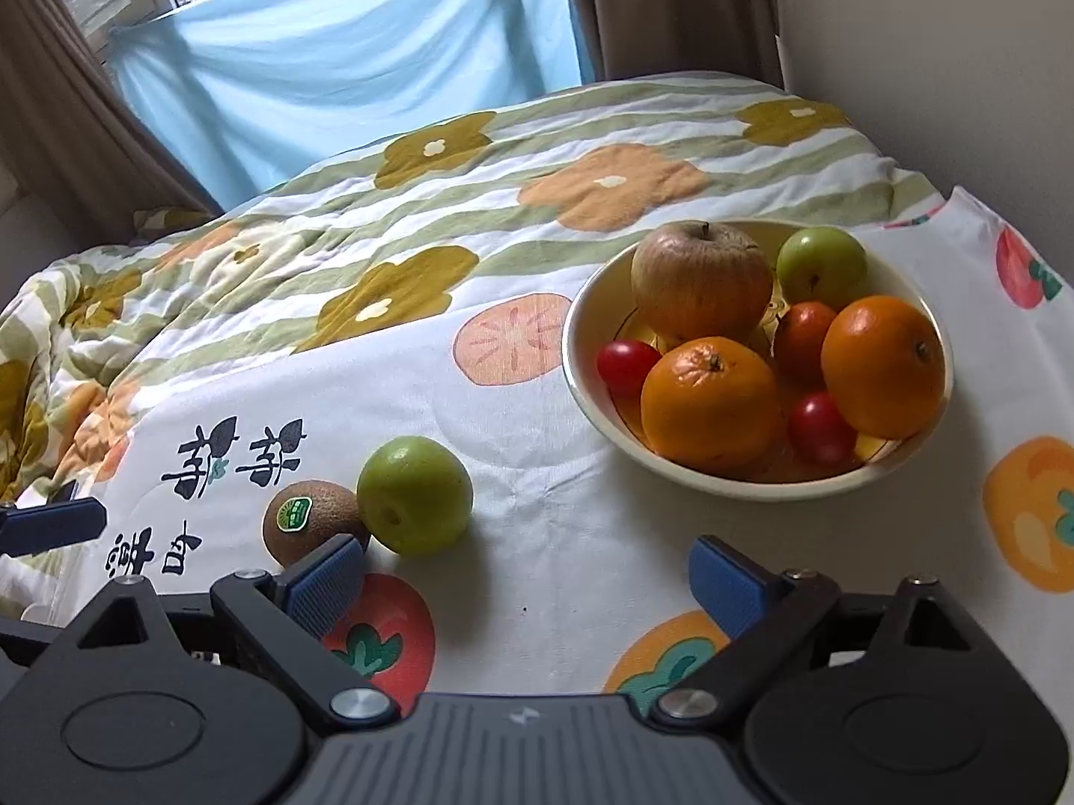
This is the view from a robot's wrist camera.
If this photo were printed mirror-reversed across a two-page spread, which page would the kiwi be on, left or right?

right

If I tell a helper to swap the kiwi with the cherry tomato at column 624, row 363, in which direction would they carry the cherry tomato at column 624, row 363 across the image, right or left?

left

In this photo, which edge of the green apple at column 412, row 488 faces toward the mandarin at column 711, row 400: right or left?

right

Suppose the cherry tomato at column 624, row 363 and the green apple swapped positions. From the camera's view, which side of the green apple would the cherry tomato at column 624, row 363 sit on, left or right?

left

